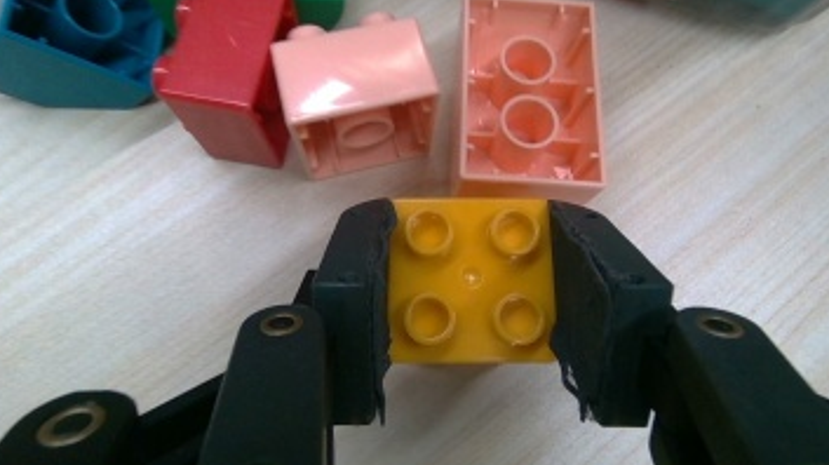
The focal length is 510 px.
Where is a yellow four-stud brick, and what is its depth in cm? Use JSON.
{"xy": [468, 290], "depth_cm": 9.3}
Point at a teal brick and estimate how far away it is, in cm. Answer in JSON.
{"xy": [52, 27], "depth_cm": 11.7}
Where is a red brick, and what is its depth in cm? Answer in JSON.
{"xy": [226, 66], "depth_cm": 10.5}
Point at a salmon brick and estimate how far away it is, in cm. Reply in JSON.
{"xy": [529, 97], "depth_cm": 9.6}
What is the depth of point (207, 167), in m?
0.131
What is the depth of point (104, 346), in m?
0.117
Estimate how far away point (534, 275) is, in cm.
9.3
